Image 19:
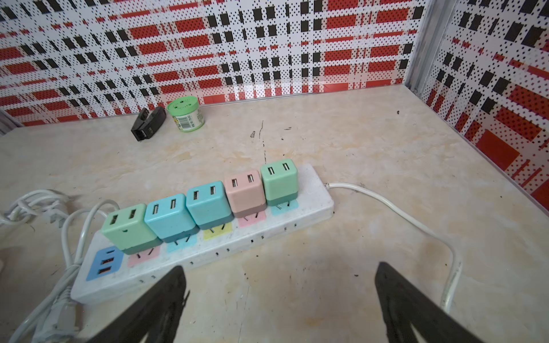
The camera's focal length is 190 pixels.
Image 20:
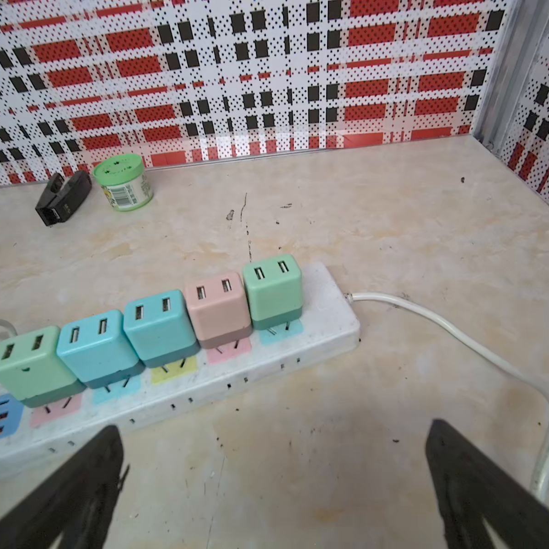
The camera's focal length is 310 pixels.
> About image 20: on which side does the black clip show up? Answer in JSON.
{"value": "left"}
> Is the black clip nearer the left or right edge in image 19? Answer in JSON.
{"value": "left"}
